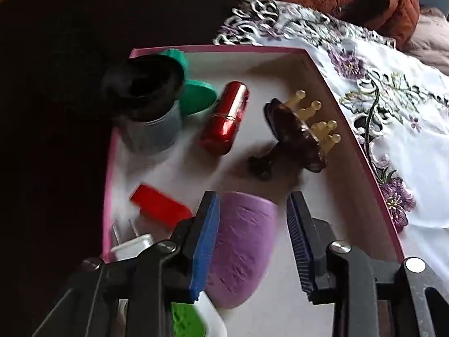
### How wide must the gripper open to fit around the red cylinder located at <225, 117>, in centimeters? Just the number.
2.5

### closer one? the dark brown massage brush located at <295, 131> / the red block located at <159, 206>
red block

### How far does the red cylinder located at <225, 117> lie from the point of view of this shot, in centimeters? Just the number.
20.1

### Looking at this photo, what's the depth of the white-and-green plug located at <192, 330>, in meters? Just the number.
0.091

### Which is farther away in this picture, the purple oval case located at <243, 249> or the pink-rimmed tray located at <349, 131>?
pink-rimmed tray

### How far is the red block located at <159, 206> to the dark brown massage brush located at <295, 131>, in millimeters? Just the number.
97

